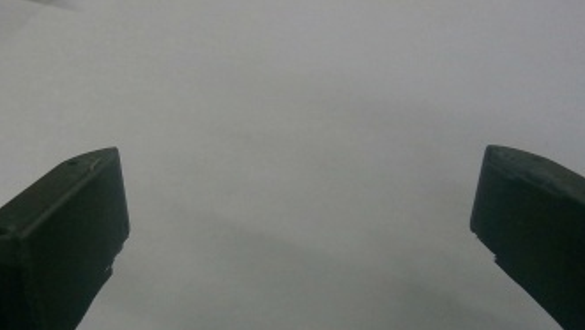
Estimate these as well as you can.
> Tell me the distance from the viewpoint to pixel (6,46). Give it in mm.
approximately 164 mm
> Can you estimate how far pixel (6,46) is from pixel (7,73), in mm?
approximately 17 mm
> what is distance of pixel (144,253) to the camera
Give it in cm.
approximately 12.0 cm
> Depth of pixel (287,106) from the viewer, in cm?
approximately 15.1 cm
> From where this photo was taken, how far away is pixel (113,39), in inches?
approximately 6.6 in
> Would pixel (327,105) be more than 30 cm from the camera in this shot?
nope
